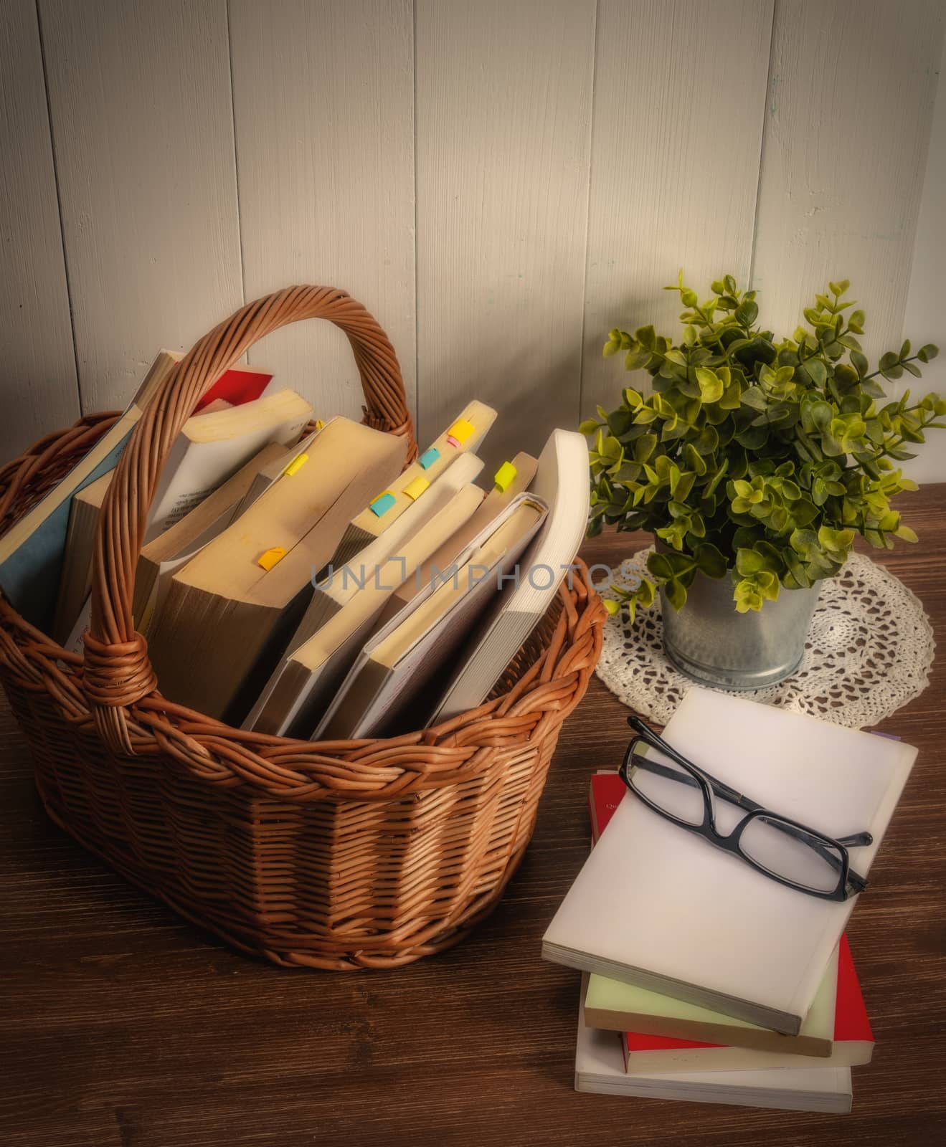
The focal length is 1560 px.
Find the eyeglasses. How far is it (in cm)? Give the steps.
Pixel: (751, 834)
Edges: (625, 756), (861, 892)
Span in the image = √((861 − 625)² + (892 − 756)²) = 272 px
Actual span ≈ 14.5 cm
Depth = focal length × actual span / span in the image = 1560 × 14.5 / 272 = 83.2 cm
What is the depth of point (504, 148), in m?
1.08
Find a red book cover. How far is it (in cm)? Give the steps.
Pixel: (848, 975)
Edges: (588, 803), (873, 1041)
Span in the image = √((873 − 588)² + (1041 − 803)²) = 371 px
Actual span ≈ 18.4 cm
Depth = focal length × actual span / span in the image = 1560 × 18.4 / 371 = 77.4 cm
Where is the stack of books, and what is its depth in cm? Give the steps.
Pixel: (726, 921)
Edges: (678, 1097), (784, 711)
Span in the image = √((784 − 678)² + (1097 − 711)²) = 400 px
Actual span ≈ 20.0 cm
Depth = focal length × actual span / span in the image = 1560 × 20.0 / 400 = 78.0 cm
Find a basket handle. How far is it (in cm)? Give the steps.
Pixel: (148, 456)
Edges: (83, 686), (330, 287)
Span in the image = √((330 − 83)² + (686 − 287)²) = 469 px
Actual span ≈ 22.6 cm
Depth = focal length × actual span / span in the image = 1560 × 22.6 / 469 = 75.2 cm
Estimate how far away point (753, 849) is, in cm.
82.8
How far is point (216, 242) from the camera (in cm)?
108.5
